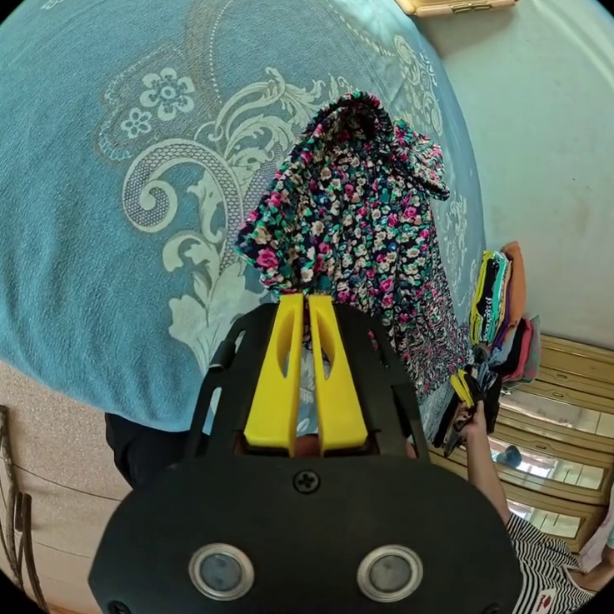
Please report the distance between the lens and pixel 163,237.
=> 12.1 centimeters
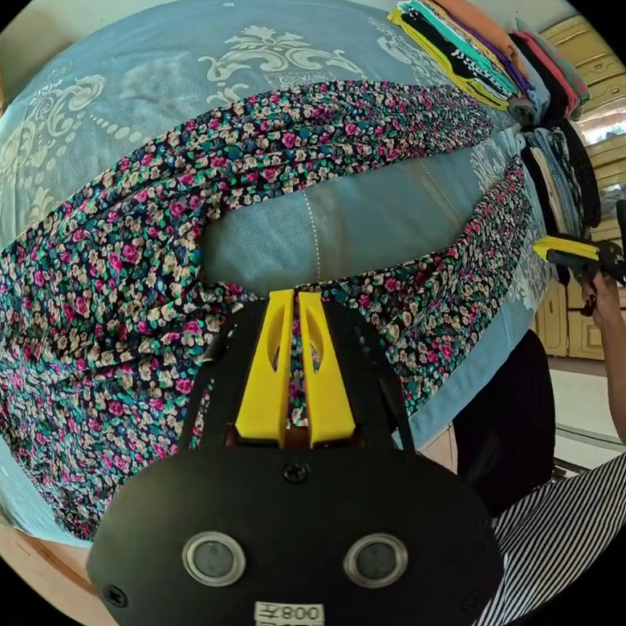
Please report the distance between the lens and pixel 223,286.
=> 18.8 centimeters
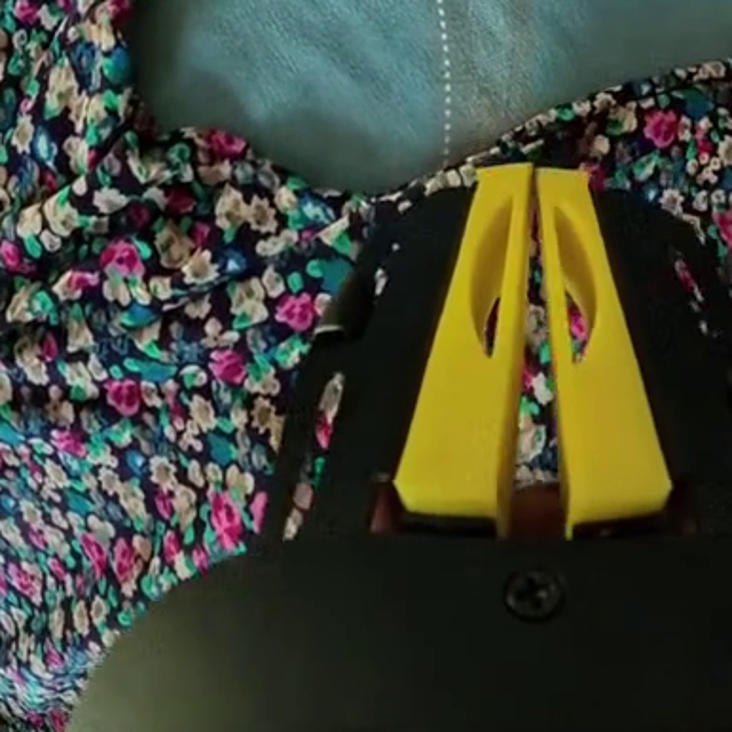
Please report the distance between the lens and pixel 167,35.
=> 16.8 centimeters
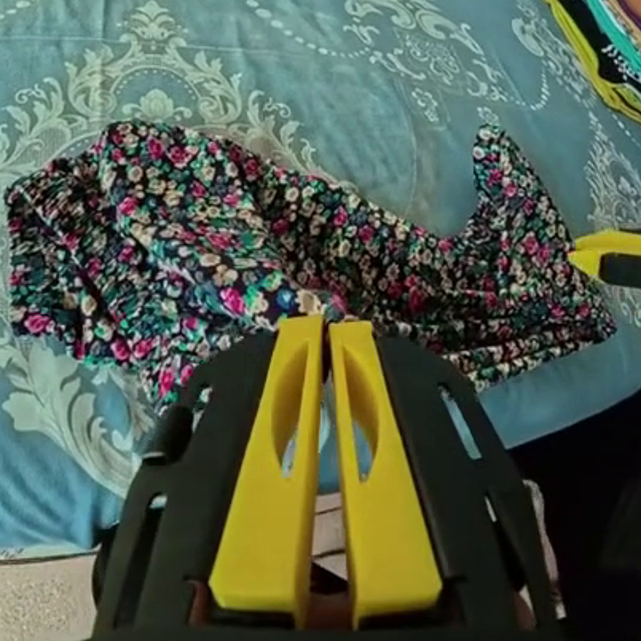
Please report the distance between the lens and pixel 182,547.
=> 6.6 centimeters
